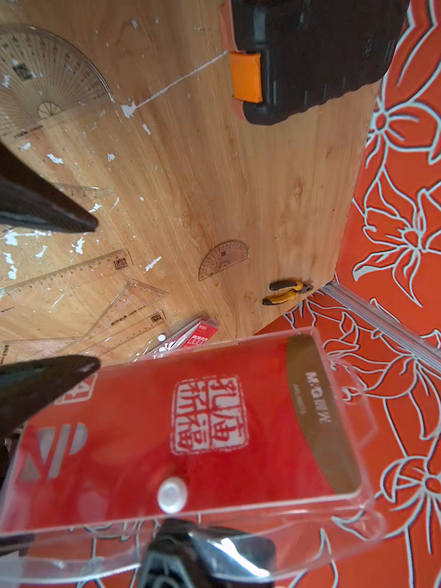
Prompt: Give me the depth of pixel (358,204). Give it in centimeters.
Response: Approx. 54.2 centimeters

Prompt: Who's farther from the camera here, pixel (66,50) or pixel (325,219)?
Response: Pixel (325,219)

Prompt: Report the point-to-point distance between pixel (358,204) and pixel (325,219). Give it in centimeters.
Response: Approx. 9.6 centimeters

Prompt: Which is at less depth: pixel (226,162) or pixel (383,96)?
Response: Pixel (226,162)

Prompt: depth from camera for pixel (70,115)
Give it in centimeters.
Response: Approx. 20.9 centimeters

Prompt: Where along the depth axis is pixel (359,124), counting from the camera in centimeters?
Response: Approx. 38.9 centimeters

